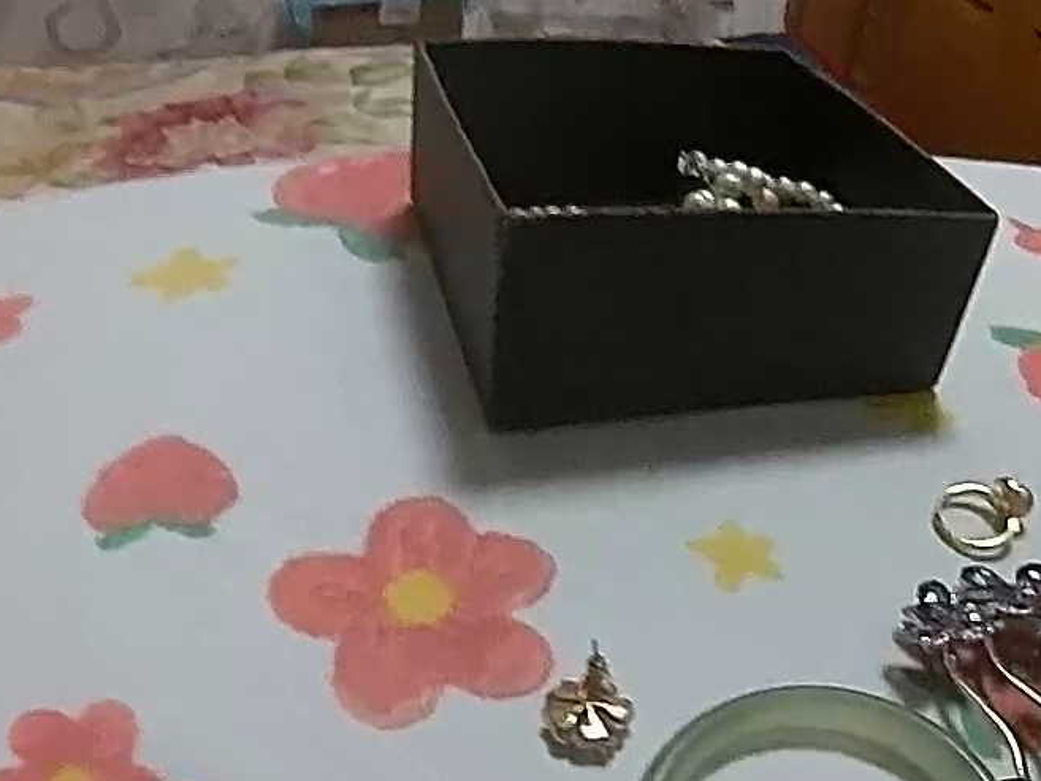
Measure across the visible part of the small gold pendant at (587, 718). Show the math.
Physical span ≈ 1.8 cm
Endpoints: (552, 754), (619, 687)
Span in the image = √((619 - 552)² + (754 - 687)²) = 95 px
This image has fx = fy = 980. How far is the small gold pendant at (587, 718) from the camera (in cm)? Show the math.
Distance from the camera = focal length · physical span / span in the image = 980 · 1.8 / 95 = 18.6 cm
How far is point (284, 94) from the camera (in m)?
1.097
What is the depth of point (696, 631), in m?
0.192
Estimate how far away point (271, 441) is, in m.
0.217
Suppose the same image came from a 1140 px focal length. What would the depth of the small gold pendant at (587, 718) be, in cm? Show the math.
Distance from the camera = focal length · physical span / span in the image = 1140 · 1.8 / 95 = 21.6 cm
